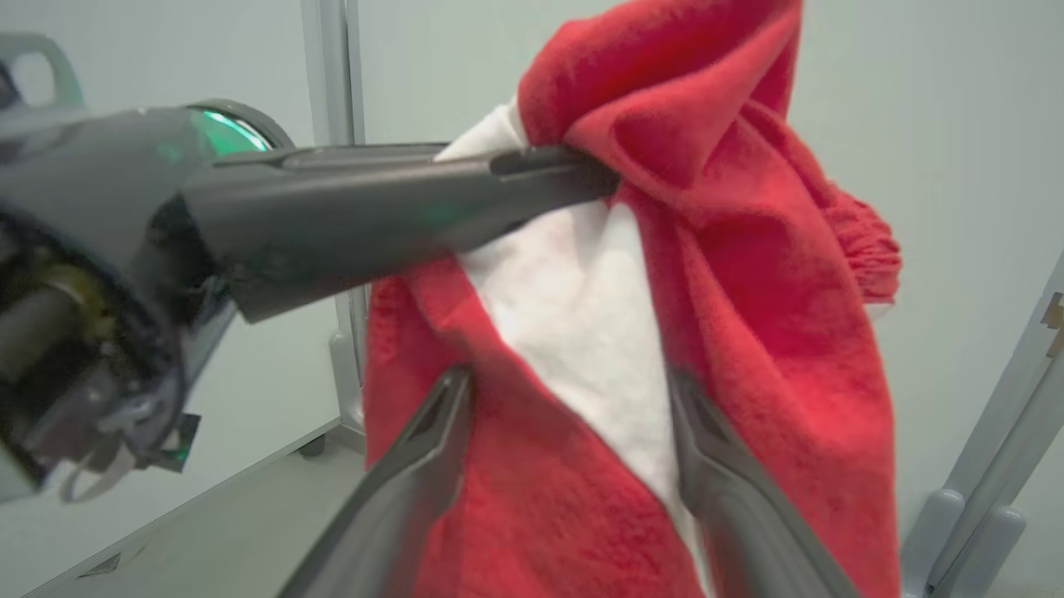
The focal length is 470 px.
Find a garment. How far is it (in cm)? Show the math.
Pixel: (714, 274)
Edges: (369, 341), (873, 341)
Size in the image = 873 - 369 = 504 px
True size ≈ 11.4 cm
Depth = focal length × true size / size in the image = 470 × 11.4 / 504 = 10.6 cm
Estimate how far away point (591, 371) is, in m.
0.094
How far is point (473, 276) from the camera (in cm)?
9.8
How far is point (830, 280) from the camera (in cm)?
9.3
